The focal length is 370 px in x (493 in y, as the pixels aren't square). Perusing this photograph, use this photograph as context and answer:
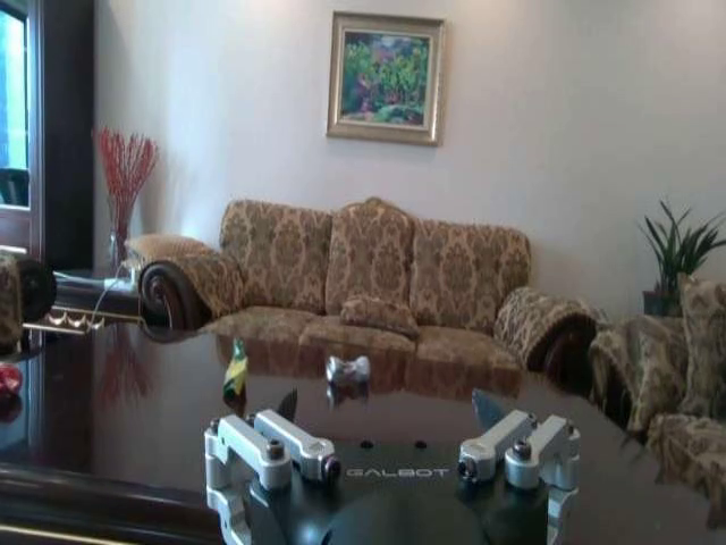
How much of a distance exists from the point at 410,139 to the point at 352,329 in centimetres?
126.3

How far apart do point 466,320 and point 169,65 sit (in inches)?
98.92

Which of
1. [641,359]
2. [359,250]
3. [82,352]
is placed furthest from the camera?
[359,250]

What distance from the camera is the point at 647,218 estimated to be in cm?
240.7

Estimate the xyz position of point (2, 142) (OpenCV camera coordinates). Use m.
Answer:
(-2.416, -0.661, 2.430)

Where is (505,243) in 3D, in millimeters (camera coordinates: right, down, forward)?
(861, -154, 2296)

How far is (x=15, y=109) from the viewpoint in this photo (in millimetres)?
2416

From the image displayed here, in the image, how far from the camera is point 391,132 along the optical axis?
2618mm

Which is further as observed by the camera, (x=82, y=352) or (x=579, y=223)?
(x=579, y=223)

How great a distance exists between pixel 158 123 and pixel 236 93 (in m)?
0.620

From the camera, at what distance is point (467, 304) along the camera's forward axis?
7.447ft

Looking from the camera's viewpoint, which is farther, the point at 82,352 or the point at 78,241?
the point at 78,241

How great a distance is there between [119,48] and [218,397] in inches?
108.35

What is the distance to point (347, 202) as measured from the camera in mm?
2676

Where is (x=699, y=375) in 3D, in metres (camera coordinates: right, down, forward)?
(1.156, 0.260, 1.275)

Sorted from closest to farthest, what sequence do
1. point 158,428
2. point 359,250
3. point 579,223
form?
point 158,428, point 359,250, point 579,223

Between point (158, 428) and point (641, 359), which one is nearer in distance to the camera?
point (158, 428)

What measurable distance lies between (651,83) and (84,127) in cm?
401.3

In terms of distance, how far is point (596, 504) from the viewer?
657 millimetres

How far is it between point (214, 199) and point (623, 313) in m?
3.007

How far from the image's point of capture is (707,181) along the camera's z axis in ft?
8.285

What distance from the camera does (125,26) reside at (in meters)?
2.690

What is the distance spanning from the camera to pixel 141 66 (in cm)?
270.2
